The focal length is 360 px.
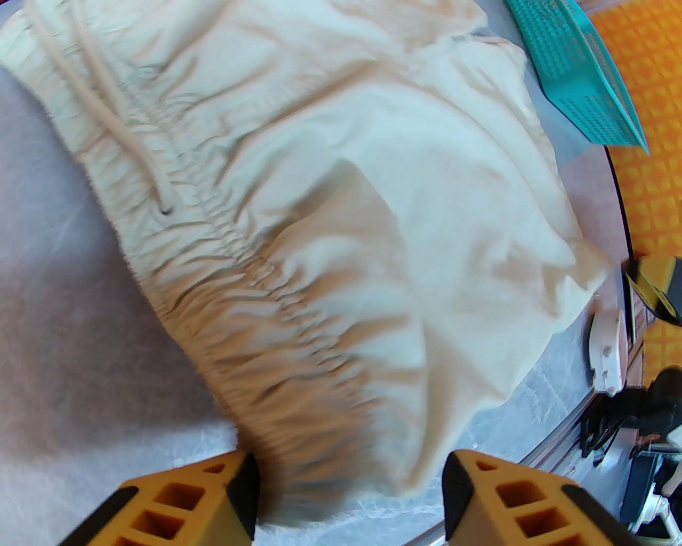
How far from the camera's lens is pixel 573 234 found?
0.322 metres

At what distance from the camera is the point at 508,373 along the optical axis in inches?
8.55

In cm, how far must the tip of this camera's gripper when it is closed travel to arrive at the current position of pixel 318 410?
1.2

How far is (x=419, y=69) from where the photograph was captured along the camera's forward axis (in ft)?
0.719

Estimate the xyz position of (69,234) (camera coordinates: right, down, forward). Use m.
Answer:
(-0.120, -0.023, 0.120)

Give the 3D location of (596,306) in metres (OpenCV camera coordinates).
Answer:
(0.328, 0.028, 0.365)

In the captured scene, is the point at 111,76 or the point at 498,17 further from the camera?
the point at 498,17

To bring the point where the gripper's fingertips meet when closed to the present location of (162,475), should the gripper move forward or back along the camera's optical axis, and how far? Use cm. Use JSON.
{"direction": "back", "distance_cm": 2.4}

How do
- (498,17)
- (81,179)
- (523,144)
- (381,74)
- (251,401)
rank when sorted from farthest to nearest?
(498,17)
(523,144)
(381,74)
(81,179)
(251,401)

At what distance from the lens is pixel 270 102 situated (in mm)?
158

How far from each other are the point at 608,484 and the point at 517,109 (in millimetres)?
668

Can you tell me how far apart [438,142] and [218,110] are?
13.9cm

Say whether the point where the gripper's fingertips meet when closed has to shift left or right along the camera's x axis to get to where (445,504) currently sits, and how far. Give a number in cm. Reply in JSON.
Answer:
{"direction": "right", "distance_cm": 3.4}

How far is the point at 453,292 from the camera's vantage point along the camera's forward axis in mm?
214

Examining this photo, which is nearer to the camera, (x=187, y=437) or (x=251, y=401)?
(x=251, y=401)

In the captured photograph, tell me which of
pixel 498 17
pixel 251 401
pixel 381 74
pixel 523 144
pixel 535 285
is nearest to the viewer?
pixel 251 401

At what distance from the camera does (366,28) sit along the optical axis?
195 millimetres

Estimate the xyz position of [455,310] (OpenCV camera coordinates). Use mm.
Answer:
(71, 16, 212)

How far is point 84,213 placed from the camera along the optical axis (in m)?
0.124

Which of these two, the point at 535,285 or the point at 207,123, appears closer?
the point at 207,123

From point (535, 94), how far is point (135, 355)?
478mm

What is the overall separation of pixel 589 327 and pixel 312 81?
1.303ft

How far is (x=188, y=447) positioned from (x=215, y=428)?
0.017 meters

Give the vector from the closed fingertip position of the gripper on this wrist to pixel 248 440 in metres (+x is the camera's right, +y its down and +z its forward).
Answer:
(-0.021, -0.002, 0.000)

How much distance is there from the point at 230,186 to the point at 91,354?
0.316 feet

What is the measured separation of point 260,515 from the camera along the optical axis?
8.5 cm

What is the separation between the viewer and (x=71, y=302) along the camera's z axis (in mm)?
120
